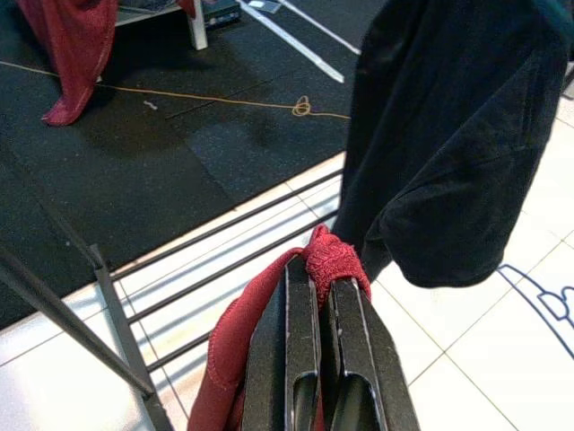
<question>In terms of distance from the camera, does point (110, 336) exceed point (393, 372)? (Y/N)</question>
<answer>Y</answer>
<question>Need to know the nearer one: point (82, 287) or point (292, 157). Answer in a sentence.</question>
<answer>It's point (82, 287).</answer>
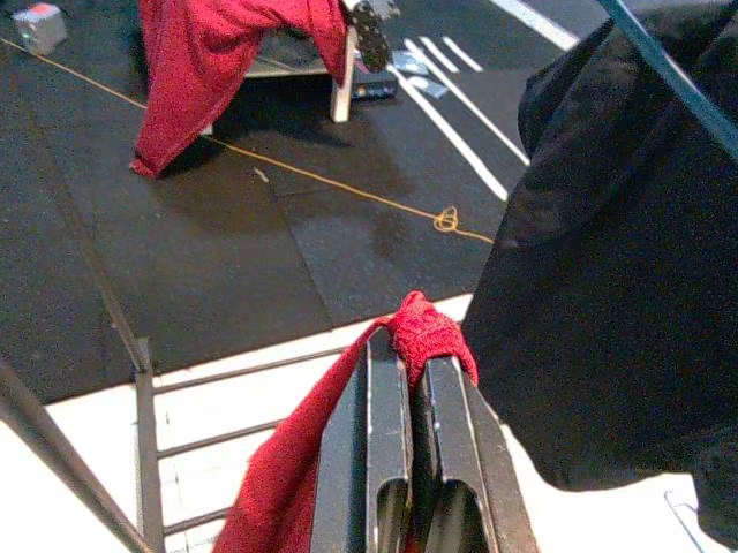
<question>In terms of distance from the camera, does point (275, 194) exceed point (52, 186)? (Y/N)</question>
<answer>Y</answer>
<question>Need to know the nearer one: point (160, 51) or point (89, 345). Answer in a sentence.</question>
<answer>It's point (89, 345).</answer>
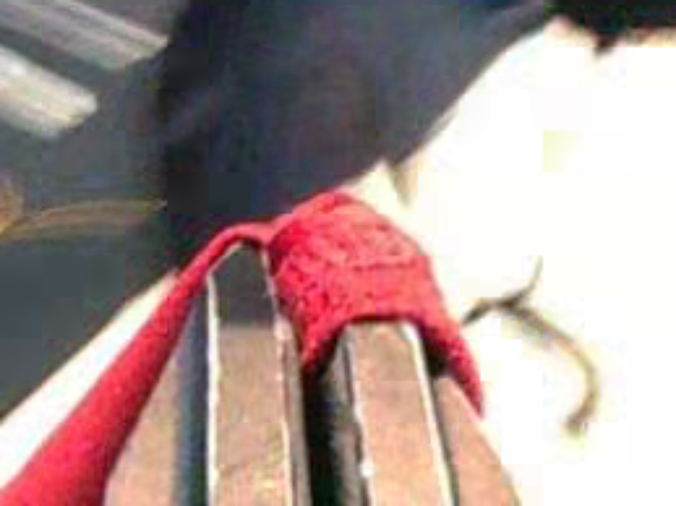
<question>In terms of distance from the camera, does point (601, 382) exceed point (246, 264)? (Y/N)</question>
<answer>Y</answer>
